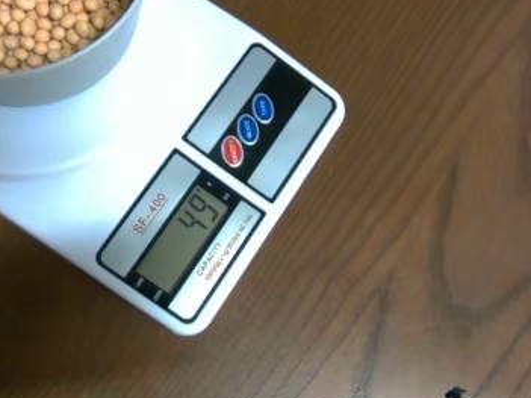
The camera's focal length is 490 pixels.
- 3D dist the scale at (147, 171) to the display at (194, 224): 3.4 cm
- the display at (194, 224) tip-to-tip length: 5.1 cm
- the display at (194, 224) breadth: 1.9 cm
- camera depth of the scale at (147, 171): 23.6 cm
